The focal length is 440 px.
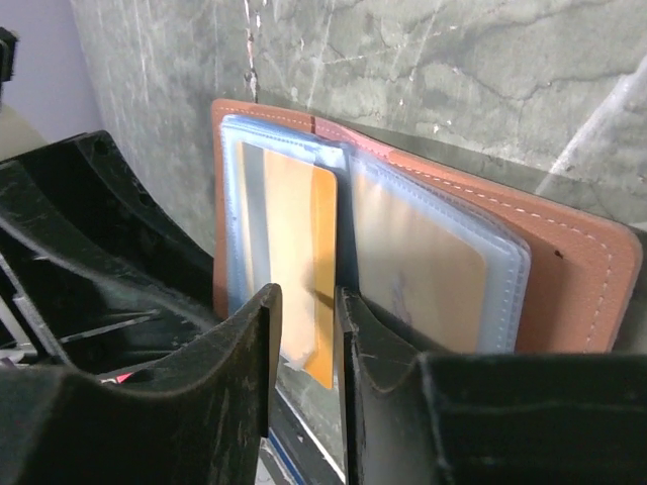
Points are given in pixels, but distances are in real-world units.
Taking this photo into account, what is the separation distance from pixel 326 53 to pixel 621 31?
0.081 metres

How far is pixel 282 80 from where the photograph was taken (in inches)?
6.13

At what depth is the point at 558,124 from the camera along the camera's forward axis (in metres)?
0.078

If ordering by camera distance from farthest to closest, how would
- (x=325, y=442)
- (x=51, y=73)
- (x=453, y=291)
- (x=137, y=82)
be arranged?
(x=51, y=73)
(x=137, y=82)
(x=325, y=442)
(x=453, y=291)

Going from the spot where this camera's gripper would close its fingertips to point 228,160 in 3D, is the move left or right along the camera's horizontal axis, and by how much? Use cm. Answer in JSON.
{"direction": "left", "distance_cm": 3.2}

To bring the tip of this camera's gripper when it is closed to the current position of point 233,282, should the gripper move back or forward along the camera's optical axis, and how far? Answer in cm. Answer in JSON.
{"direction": "forward", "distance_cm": 4.3}

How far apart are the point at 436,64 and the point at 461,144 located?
0.062 feet

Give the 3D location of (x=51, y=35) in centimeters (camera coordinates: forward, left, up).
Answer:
(54.8, 34.4, 26.1)

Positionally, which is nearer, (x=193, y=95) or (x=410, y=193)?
(x=410, y=193)

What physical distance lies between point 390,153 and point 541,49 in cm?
4.5

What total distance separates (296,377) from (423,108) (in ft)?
0.569

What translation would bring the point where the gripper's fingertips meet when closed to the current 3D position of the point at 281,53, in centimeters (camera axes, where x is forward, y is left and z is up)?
(0.1, 0.9, 8.3)

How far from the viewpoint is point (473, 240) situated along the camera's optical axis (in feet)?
0.308

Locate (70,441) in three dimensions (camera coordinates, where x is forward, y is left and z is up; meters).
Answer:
(0.034, 0.020, -0.015)

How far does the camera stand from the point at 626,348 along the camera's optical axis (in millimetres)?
79

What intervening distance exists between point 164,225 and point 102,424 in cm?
18.7

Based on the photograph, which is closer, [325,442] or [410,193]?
[410,193]

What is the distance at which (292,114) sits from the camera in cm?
15.3

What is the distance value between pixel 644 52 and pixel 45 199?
201 mm

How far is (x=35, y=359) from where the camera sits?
0.653 feet

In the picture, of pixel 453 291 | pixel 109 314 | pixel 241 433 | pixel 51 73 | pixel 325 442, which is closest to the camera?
pixel 241 433

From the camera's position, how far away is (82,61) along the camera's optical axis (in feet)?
1.893

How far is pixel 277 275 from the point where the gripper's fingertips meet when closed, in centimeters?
2.5

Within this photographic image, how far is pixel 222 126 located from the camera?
17.0 cm

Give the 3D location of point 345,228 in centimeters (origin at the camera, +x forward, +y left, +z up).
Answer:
(13.7, -0.7, 0.4)

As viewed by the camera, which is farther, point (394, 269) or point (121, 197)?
point (121, 197)

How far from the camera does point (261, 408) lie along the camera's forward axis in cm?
10.8
